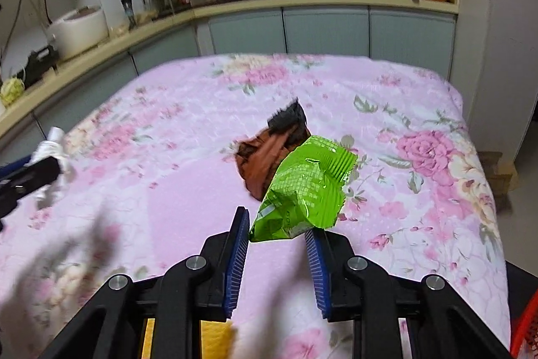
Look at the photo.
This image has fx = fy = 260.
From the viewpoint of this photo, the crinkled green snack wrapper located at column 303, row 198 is 11.4 cm away.
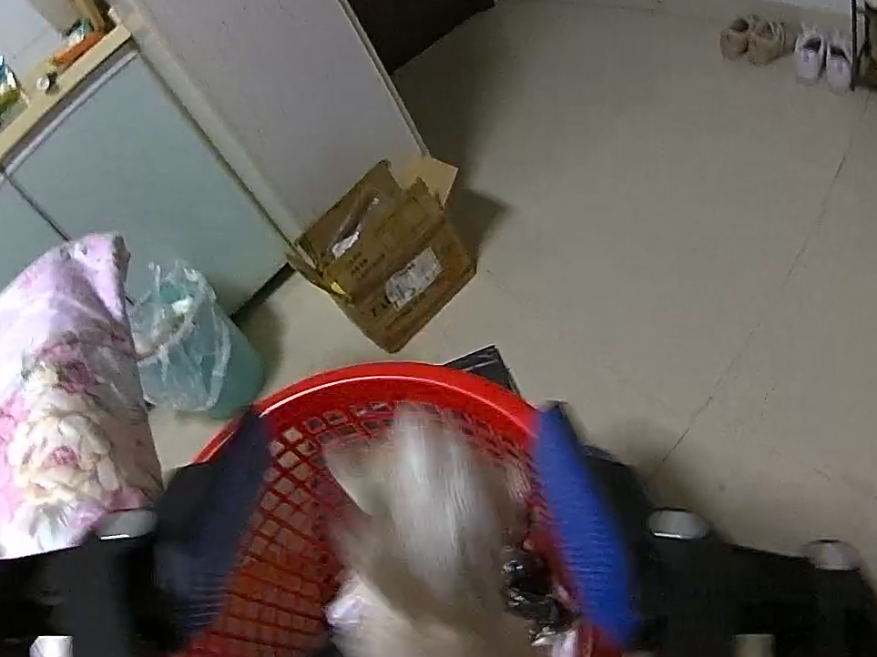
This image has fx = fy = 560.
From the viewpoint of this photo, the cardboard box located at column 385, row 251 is 101.9 cm away.
